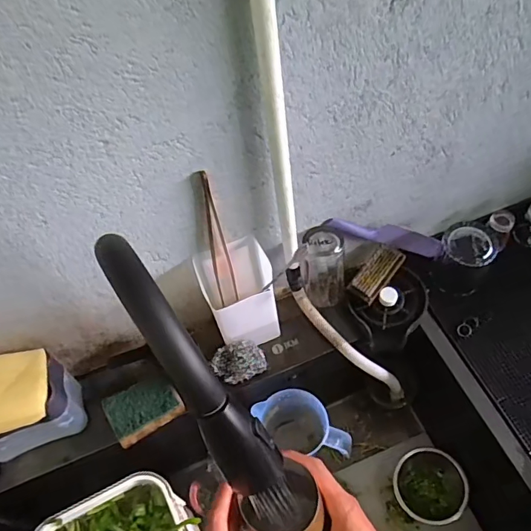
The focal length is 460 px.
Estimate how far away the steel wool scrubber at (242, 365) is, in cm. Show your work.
Edges: (215, 374), (262, 349)
Actual span ~ 7.8 cm
Span in pixels = sqrt((262 - 215)**2 + (374 - 349)**2) = 53 px
Depth = focal length * actual span / span in pixels = 460 * 7.8 / 53 = 67.7 cm
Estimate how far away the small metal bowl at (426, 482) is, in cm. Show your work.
Edges: (430, 447), (430, 526)
Actual span ~ 13.3 cm
Span in pixels = 526 - 447 = 79 px
Depth = focal length * actual span / span in pixels = 460 * 13.3 / 79 = 77.4 cm
